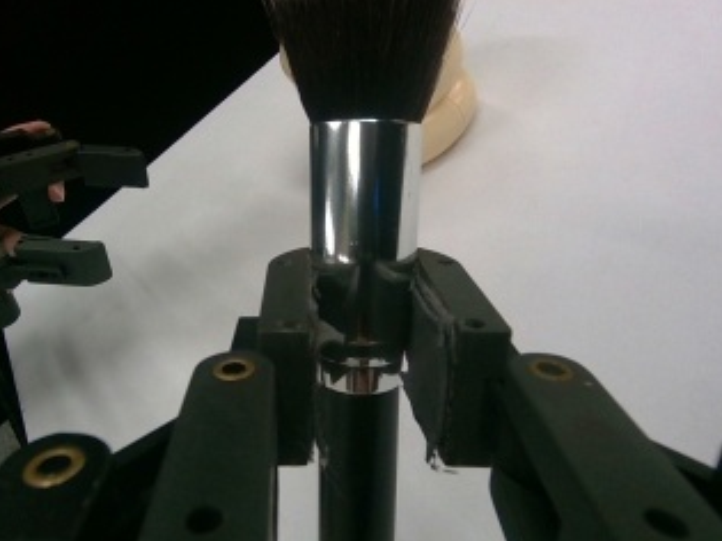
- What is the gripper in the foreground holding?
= A brush with dark bristles
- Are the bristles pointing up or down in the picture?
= Pointing up
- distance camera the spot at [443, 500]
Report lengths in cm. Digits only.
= 19.2
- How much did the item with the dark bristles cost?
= Can't tell from the photo
